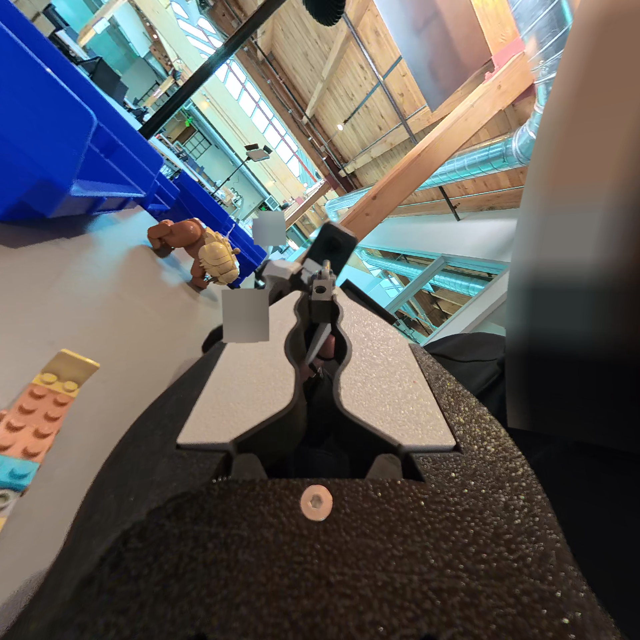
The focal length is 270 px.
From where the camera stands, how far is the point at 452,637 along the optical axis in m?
0.036

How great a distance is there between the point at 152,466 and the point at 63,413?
0.088 meters

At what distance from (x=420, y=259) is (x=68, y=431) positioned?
4.601 metres

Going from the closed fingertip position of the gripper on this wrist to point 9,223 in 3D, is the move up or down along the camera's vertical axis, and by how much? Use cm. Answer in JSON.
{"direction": "up", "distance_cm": 5.9}

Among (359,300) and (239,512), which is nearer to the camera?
(239,512)

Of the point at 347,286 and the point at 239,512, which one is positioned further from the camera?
the point at 347,286

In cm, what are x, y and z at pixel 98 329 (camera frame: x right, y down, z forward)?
(-15.5, 0.7, 18.7)

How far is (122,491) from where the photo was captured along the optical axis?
0.054m

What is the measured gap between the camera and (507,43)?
164.4 centimetres

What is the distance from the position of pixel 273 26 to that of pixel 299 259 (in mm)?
4104

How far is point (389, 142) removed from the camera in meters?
3.835

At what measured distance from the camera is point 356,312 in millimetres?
109

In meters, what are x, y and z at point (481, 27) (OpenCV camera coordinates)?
(1.007, -1.821, 1.674)

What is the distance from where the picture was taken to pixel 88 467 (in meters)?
0.121

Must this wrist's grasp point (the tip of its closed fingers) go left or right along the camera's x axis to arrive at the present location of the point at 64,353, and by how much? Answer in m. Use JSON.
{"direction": "left", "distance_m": 0.109}

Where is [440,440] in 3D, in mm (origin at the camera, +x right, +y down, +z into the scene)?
(29, 29, 64)

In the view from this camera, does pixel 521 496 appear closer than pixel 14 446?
Yes

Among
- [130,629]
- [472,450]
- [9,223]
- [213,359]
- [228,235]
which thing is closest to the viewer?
[130,629]

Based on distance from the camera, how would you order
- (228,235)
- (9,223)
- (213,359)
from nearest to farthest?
1. (213,359)
2. (9,223)
3. (228,235)

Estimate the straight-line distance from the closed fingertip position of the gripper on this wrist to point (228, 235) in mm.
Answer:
850

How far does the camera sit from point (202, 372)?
0.081 m

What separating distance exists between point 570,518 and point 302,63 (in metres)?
5.824

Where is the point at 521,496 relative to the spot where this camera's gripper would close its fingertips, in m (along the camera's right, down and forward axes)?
(0.041, 0.047, -0.089)

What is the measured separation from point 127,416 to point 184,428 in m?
0.123

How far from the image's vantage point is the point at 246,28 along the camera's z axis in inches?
45.60

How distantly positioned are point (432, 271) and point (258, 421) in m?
3.474

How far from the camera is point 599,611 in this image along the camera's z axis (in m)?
0.041
